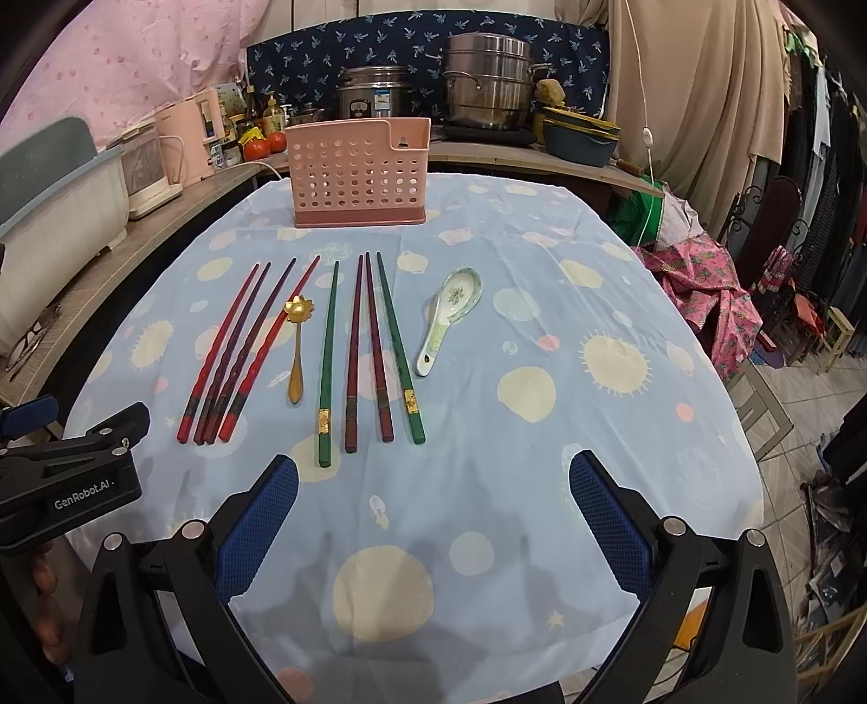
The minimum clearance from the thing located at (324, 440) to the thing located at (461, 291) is 6.3 centimeters.
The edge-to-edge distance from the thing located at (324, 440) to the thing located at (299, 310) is 1.4 centimeters.
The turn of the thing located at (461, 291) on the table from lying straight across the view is 66°.
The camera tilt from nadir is 45°.
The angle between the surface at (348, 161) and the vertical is 1°.
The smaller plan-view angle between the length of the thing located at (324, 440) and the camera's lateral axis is 81°.
